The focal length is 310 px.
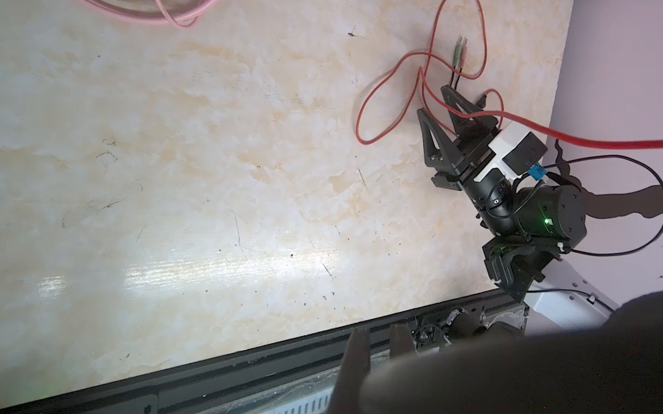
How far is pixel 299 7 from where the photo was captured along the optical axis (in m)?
0.371

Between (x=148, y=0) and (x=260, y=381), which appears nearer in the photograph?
(x=148, y=0)

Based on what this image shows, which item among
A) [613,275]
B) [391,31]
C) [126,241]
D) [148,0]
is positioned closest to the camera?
[148,0]

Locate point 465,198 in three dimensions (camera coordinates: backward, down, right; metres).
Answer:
(-0.598, -0.017, 0.270)

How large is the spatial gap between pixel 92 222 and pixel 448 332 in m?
0.590

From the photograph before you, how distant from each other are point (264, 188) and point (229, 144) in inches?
2.60

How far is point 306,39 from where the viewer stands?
384 millimetres

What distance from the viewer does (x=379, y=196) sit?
0.497 m

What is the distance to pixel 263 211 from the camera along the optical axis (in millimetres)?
420

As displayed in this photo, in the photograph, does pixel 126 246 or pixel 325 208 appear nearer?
pixel 126 246

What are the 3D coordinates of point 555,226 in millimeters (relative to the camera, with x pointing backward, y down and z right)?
(-333, 21, 258)

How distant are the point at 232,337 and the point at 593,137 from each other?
83.0cm

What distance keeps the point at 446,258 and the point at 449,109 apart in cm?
31.3

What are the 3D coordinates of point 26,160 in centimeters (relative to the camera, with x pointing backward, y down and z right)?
(-31.3, -4.1, -26.2)

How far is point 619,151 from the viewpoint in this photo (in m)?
0.608

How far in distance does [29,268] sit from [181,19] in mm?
257

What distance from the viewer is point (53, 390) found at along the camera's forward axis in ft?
1.228

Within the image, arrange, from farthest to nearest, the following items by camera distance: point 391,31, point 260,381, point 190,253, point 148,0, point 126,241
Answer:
point 260,381, point 391,31, point 190,253, point 126,241, point 148,0

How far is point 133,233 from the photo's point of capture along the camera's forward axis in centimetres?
36.5

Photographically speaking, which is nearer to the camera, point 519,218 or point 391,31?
point 519,218

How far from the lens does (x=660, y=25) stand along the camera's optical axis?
52.8cm

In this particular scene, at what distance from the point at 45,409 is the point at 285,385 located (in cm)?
25.4

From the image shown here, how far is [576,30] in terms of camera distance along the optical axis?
2.190ft
